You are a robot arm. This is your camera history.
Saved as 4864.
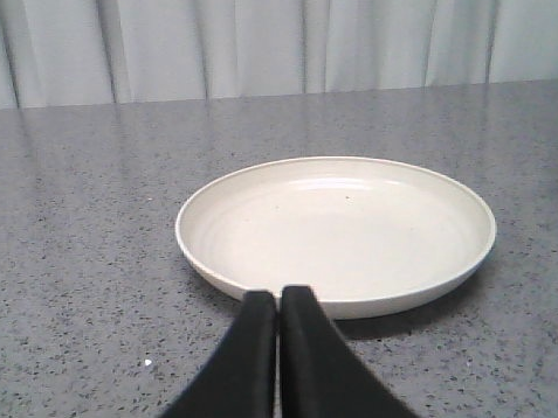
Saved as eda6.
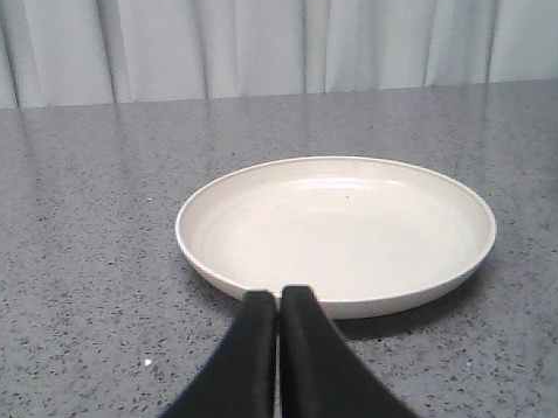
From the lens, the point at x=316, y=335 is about 9.6cm away.
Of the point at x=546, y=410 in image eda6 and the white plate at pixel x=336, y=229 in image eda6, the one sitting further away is the white plate at pixel x=336, y=229 in image eda6.
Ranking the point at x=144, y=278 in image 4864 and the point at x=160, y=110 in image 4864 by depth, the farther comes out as the point at x=160, y=110 in image 4864.
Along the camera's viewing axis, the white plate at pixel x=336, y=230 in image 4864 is 39.6cm out.
